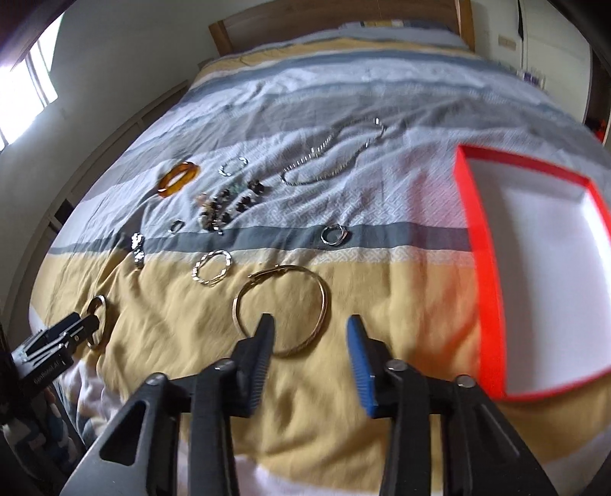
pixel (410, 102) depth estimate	0.304 m.
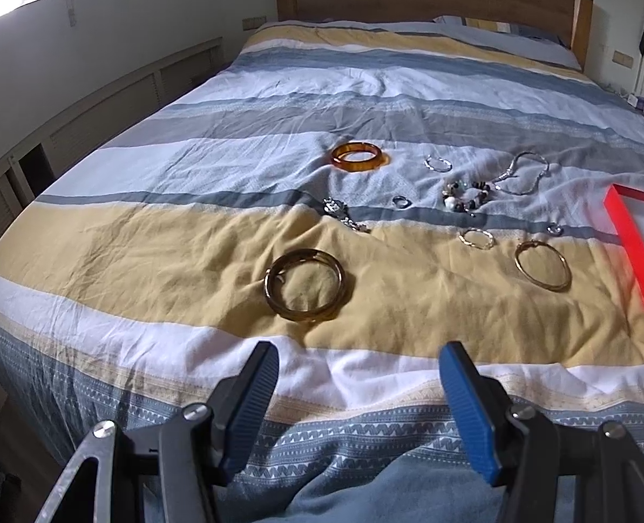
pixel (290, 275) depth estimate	0.311 m.
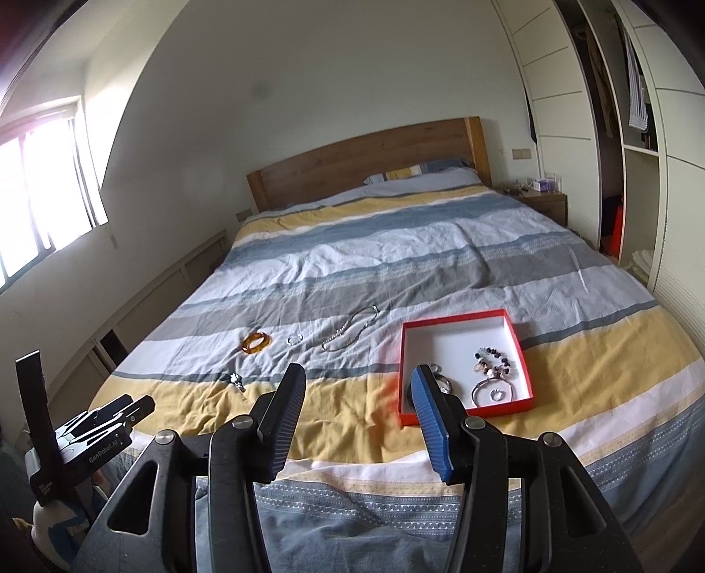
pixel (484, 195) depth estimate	1.266 m.
